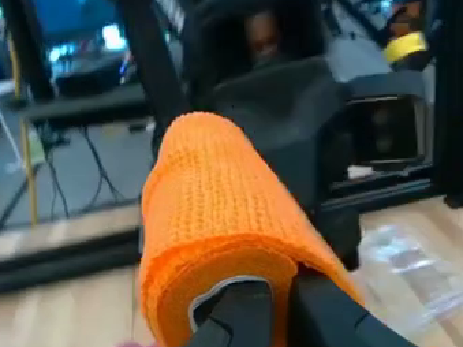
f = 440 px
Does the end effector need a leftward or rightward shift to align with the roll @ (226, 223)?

left

